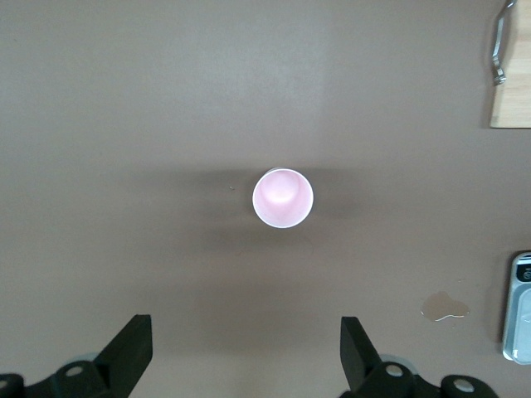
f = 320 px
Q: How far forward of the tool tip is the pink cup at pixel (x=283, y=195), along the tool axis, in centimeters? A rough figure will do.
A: 32 centimeters
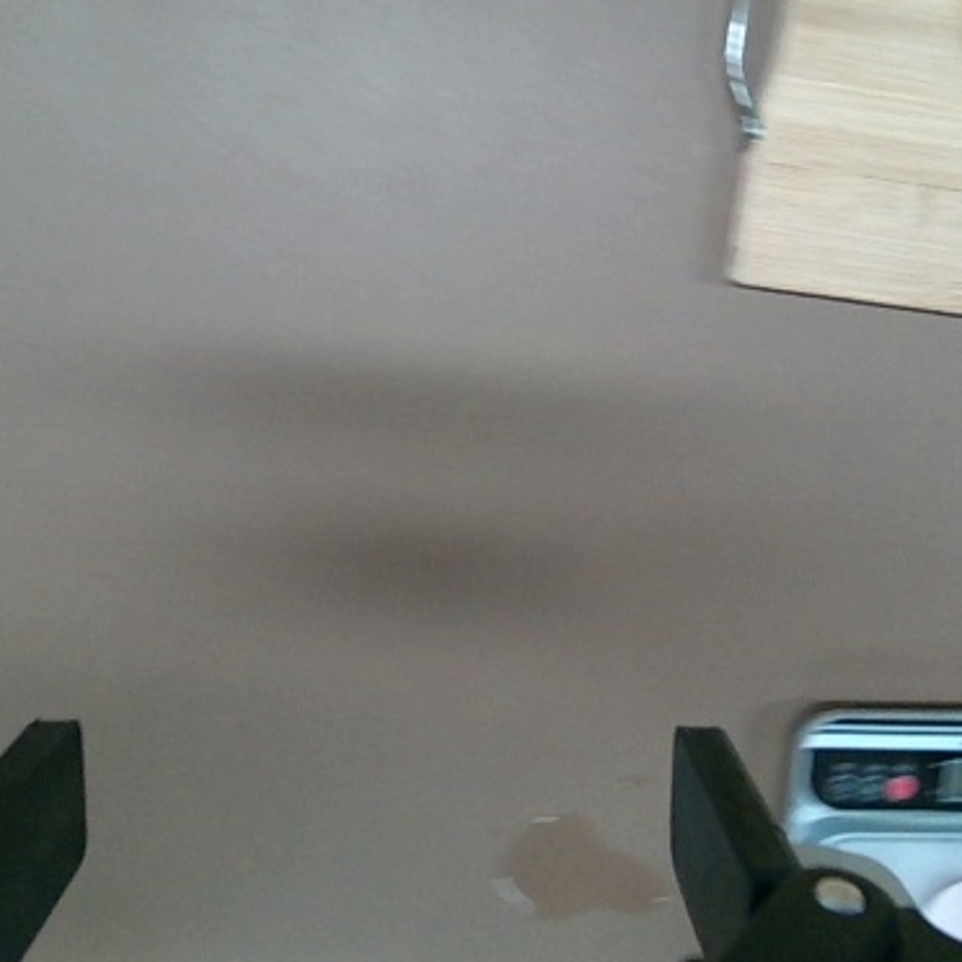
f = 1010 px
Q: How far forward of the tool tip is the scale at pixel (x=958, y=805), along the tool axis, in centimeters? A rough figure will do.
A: 30 centimeters
